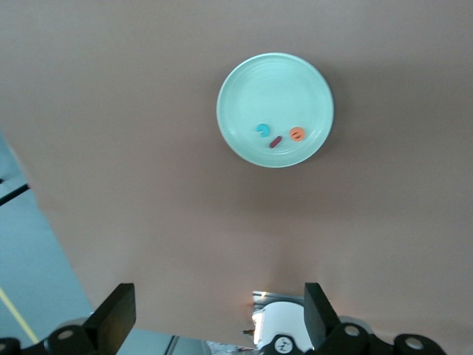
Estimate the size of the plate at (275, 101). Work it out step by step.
Physical size ~ 19.7 cm
Edge pixels: (216, 110), (333, 110)
Size in pixels = 333 - 216 = 117 px
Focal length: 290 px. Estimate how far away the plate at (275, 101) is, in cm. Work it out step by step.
Depth = focal length * physical size / size in pixels = 290 * 19.7 / 117 = 48.8 cm
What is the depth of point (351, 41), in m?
0.432
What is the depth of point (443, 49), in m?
0.411
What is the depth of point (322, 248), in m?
0.633
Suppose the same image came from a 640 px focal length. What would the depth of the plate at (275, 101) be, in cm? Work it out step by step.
Depth = focal length * physical size / size in pixels = 640 * 19.7 / 117 = 107.8 cm
